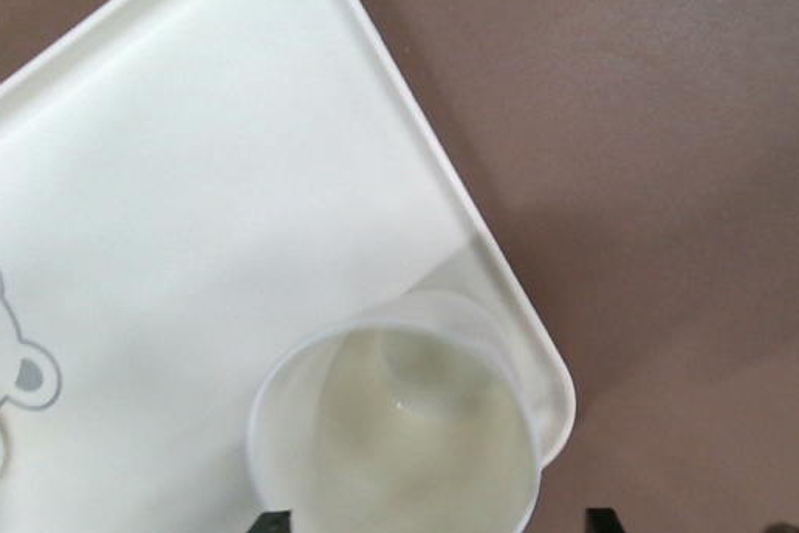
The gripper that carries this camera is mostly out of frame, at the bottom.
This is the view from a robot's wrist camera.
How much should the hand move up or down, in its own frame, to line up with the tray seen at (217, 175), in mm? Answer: The gripper should go 101 millimeters up.
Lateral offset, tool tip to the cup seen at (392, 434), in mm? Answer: Just about 20 millimeters left.
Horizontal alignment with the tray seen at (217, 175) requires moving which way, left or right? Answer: It's left for the tray seen at (217, 175).
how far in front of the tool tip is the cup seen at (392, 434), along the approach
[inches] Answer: About 2.5 inches along the axis.
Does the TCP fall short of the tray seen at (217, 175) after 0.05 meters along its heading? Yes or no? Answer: Yes
